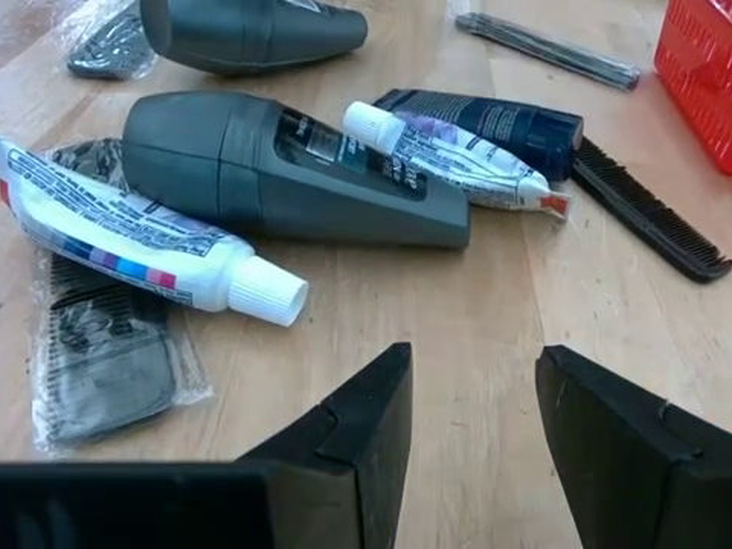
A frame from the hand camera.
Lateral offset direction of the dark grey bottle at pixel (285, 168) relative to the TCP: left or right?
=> left
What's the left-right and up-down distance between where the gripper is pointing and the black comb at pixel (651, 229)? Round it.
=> right 3 inches, then up 0 inches
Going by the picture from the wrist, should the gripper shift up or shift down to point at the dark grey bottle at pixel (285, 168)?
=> up
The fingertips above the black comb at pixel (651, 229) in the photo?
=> no
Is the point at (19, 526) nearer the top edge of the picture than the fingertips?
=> no
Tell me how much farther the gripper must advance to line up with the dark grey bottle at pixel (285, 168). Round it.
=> approximately 2 inches
